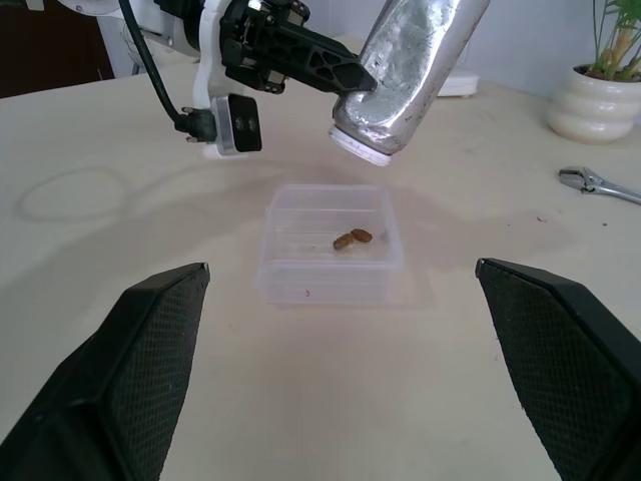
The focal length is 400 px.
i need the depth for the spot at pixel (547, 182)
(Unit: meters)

0.418 meters, roughly.

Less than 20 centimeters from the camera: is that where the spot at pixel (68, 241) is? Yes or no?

no

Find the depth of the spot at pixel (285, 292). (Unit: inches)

About 11.5 inches.

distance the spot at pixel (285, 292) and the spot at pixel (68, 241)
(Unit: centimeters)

Around 21.1 centimeters.

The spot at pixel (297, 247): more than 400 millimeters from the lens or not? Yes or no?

no

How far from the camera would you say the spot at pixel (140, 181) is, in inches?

16.9 inches, roughly.

